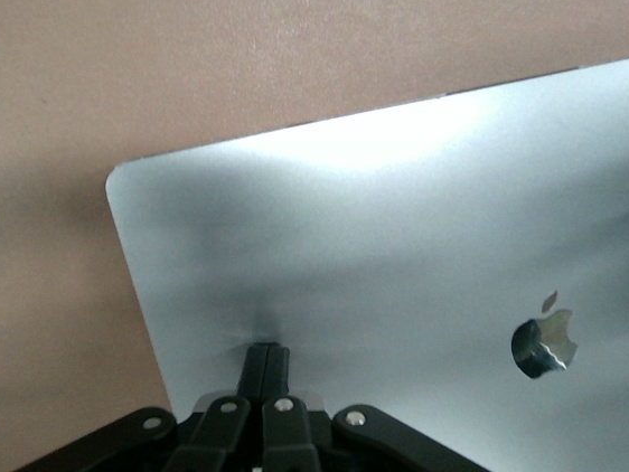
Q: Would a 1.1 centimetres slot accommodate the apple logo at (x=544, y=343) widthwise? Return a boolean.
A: False
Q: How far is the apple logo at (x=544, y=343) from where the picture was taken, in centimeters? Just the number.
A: 18.7
